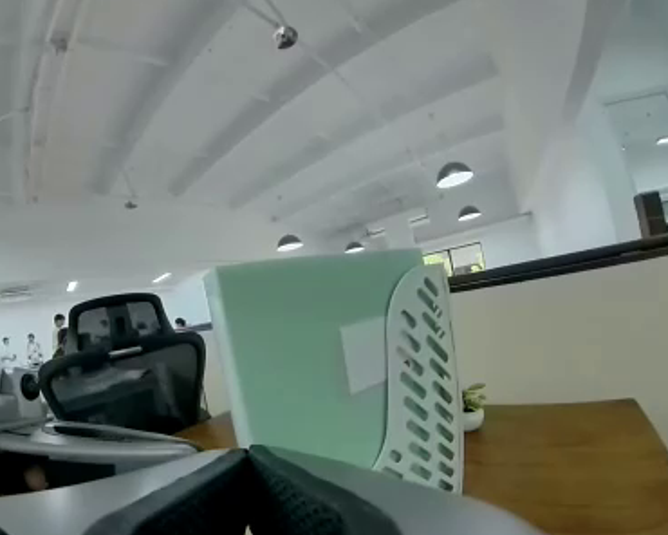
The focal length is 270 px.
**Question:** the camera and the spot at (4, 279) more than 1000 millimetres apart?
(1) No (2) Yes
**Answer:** (2)

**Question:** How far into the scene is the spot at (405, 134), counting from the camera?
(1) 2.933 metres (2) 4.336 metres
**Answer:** (2)

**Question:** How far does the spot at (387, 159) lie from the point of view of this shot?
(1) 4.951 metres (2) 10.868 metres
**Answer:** (1)

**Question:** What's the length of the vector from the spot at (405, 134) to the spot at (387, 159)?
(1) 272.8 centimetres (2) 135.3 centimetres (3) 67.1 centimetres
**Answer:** (3)

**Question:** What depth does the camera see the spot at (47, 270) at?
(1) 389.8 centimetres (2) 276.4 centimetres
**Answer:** (2)

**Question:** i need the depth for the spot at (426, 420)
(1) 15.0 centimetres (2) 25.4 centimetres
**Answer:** (2)

